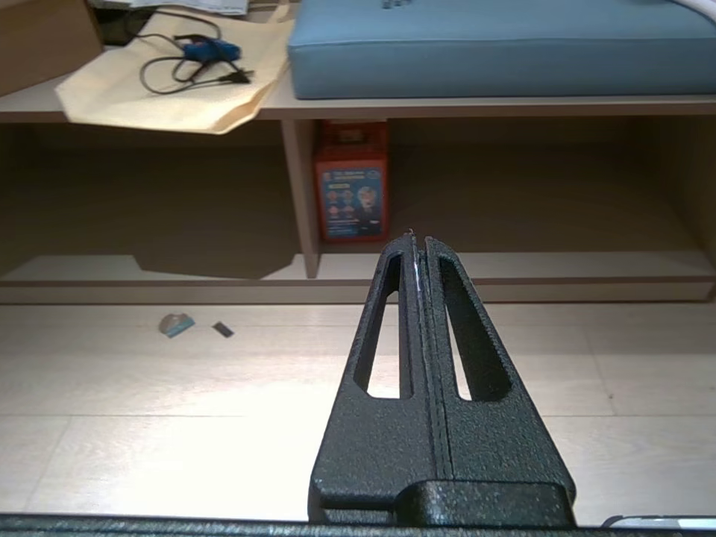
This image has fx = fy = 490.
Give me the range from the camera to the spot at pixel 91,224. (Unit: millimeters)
1097
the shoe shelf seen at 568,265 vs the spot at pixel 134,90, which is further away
shoe shelf seen at 568,265
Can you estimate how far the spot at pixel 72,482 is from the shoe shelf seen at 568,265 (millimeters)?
943
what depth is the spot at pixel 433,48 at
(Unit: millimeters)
664
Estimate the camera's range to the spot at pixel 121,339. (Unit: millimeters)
955
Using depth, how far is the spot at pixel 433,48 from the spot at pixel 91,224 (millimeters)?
846
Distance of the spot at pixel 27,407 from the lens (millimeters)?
859
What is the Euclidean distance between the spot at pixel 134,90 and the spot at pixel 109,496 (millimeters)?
614
